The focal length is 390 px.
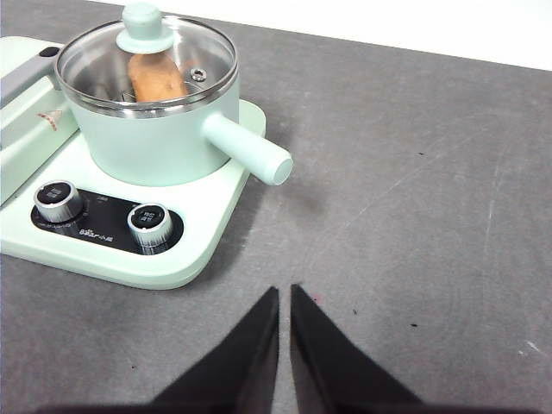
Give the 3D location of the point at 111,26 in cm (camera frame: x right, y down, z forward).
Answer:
(-16.6, -17.4, 37.9)

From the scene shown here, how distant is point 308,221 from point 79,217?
0.221 metres

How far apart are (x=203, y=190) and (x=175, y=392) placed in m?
0.311

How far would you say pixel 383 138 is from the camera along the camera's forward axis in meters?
0.526

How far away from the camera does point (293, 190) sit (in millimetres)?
455

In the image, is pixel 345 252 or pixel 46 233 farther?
pixel 345 252

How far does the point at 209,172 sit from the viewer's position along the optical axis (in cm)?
38.2

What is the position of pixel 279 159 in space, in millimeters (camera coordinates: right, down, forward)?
(-2, -36, 309)

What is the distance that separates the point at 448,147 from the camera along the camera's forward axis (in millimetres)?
521

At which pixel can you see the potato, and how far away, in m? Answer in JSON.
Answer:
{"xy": [156, 78], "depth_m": 0.348}

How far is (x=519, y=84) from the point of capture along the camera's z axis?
2.098 ft

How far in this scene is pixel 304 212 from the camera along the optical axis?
1.420ft

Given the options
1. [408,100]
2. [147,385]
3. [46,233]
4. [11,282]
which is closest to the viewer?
[147,385]

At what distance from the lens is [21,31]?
26.41 inches

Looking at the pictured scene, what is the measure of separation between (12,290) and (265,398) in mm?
354

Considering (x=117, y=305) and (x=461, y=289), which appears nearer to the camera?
(x=117, y=305)

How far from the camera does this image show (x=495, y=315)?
0.360 meters

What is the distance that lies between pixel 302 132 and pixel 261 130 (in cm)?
10.0
